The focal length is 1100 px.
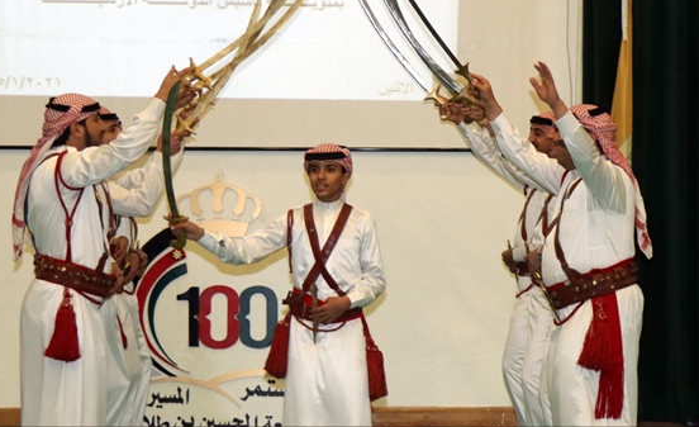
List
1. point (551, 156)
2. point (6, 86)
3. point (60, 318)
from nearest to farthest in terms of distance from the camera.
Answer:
point (60, 318) → point (551, 156) → point (6, 86)

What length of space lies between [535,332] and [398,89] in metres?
1.96

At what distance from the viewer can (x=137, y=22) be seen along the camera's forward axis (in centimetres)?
633

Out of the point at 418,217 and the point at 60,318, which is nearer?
the point at 60,318

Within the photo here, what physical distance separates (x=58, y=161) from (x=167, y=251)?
214 centimetres

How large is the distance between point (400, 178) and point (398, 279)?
593mm

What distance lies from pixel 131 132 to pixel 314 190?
0.78 meters

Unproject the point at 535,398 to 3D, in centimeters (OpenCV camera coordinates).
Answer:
(82, 82, 485)

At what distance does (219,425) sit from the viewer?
6257 millimetres

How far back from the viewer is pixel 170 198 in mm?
4023

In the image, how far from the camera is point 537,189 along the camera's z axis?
5.22m

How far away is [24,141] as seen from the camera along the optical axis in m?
6.24

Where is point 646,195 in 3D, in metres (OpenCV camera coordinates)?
(1.72, -0.10, 6.44)

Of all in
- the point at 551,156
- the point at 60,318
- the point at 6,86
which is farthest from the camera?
the point at 6,86

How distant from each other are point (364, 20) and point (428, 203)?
1125 mm

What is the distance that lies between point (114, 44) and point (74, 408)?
9.18 ft

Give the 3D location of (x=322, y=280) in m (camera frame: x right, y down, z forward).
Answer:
(-0.11, 0.26, 4.27)

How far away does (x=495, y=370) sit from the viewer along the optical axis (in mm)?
6486

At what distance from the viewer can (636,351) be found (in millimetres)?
4277

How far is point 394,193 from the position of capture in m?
6.44

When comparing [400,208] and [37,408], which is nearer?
[37,408]

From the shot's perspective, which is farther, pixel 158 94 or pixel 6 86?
pixel 6 86

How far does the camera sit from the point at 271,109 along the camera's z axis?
6348mm
